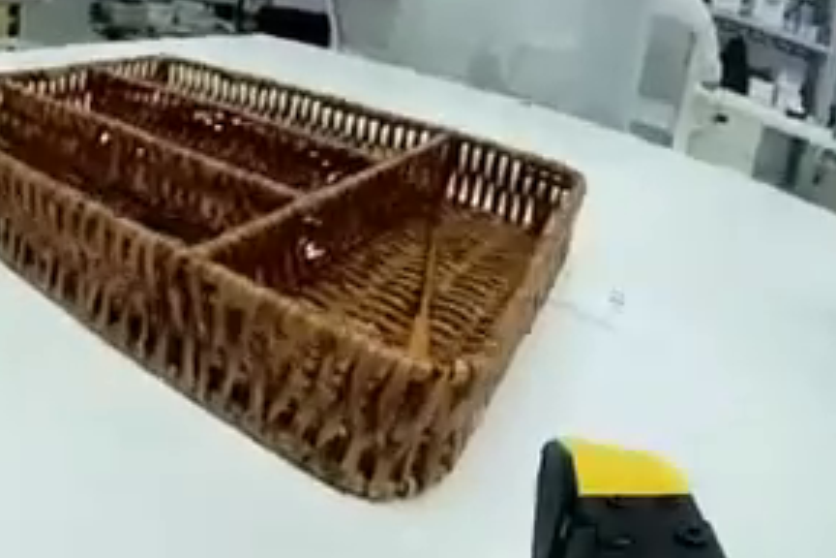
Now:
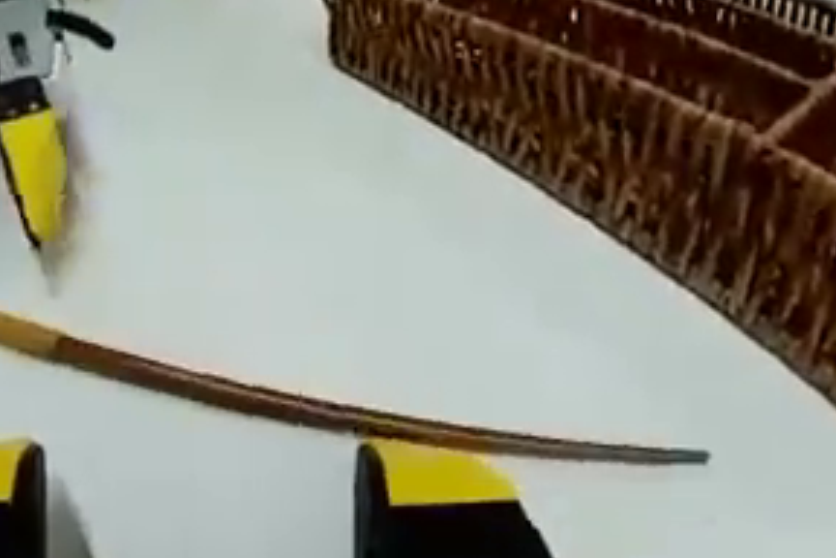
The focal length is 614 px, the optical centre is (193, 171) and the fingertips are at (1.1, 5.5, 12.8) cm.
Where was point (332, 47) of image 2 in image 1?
out of view
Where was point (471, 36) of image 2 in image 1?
out of view
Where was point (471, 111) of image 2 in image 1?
out of view
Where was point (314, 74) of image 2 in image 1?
out of view
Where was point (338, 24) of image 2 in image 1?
out of view
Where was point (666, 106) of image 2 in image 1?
[109, 225]
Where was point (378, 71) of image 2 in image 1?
out of view
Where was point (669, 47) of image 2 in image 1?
[175, 168]
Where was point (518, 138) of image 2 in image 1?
[17, 246]
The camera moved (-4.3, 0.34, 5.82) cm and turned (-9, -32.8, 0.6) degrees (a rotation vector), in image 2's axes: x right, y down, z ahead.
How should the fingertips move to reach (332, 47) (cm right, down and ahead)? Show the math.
Match in image 1: out of view, so can't triangulate
Depth ~ 32.7 cm
Right of the camera ~ 7.7 cm
Down from the camera ~ -6.8 cm
From the fingertips = (right, down, depth) - fingertips = (7.7, -6.8, 32.7) - (1.1, 5.5, 12.8) = (6.6, -12.3, 19.9) cm
Between the fingers? no
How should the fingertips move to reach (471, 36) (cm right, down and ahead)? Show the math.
Match in image 1: out of view, so can't triangulate
Depth ~ 21.1 cm
Right of the camera ~ 10.5 cm
Down from the camera ~ -5.1 cm
From the fingertips = (right, down, depth) - fingertips = (10.5, -5.1, 21.1) - (1.1, 5.5, 12.8) = (9.4, -10.6, 8.3) cm
Between the fingers? no
